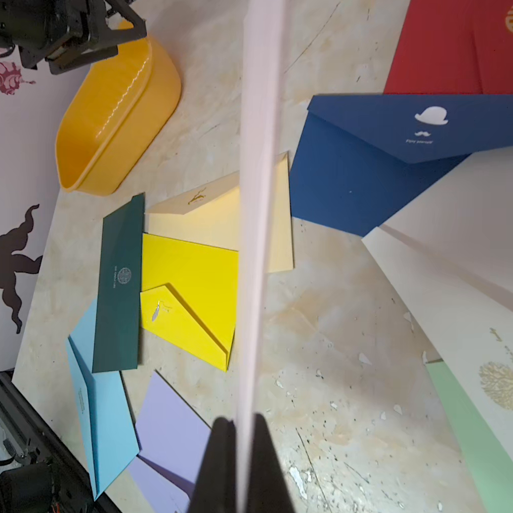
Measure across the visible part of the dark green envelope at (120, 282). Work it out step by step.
Real size ≈ 22.2 cm
Edges: (115, 370), (125, 204)
Size in the image = √((125 - 115)² + (370 - 204)²) = 166 px
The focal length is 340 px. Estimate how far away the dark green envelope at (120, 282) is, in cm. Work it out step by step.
Distance = focal length × real size / size in the image = 340 × 22.2 / 166 = 45.5 cm
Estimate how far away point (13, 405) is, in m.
0.63
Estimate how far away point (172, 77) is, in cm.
46.1
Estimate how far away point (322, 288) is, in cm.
28.9
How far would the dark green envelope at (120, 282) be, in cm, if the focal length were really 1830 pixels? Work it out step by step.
Distance = focal length × real size / size in the image = 1830 × 22.2 / 166 = 244.7 cm
